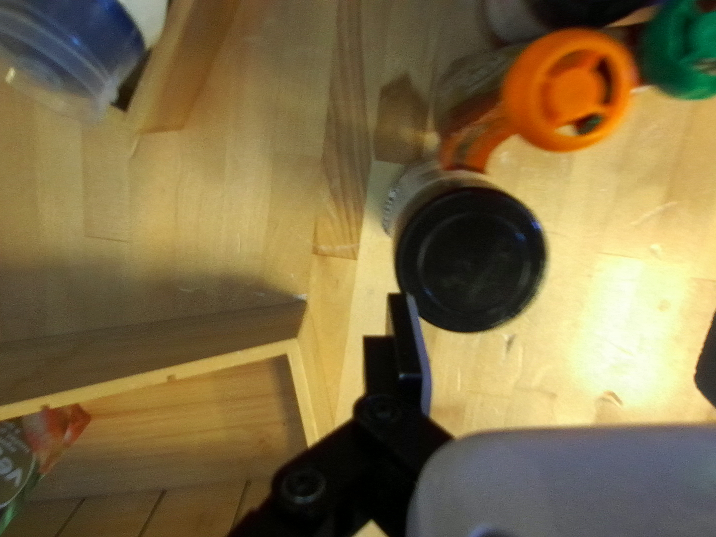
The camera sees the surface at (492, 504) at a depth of 3 inches.
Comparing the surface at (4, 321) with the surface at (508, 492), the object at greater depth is the surface at (4, 321).
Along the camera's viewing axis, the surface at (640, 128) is 12 inches out.
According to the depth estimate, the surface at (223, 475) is 14 inches from the camera.
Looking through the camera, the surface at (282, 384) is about 13 inches away.
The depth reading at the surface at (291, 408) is 13 inches.
